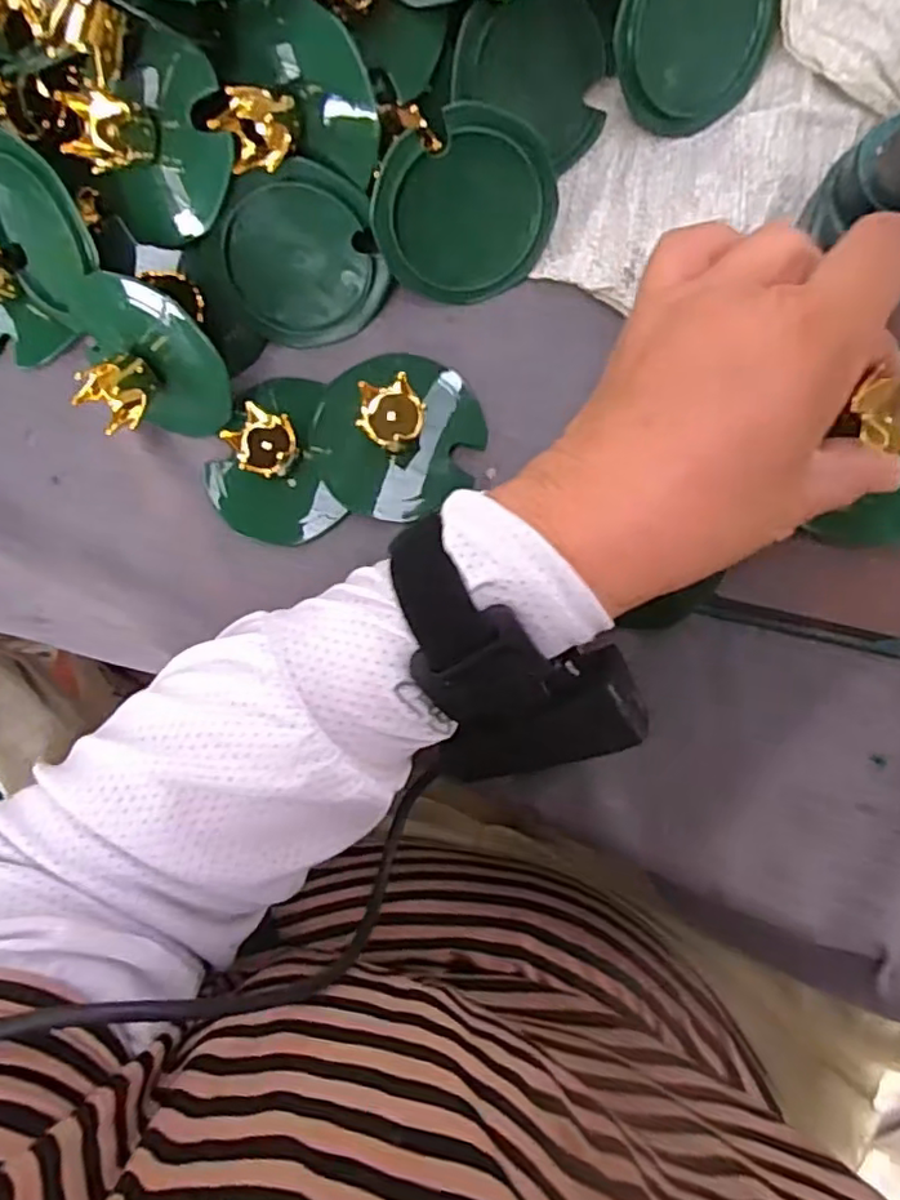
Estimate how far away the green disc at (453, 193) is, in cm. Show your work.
Edges: (464, 102), (464, 304)
Real span ≈ 8.5 cm
Apparent span = 304 − 102 = 202 px
Focal length ≈ 740 px
Distance = focal length × real span / apparent span = 740 × 8.5 / 202 = 31.1 cm
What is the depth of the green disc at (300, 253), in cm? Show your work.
Edges: (288, 160), (345, 339)
Real span ≈ 8.1 cm
Apparent span = √((345 − 288)² + (339 − 160)²) = 188 px
Distance = focal length × real span / apparent span = 740 × 8.1 / 188 = 31.9 cm
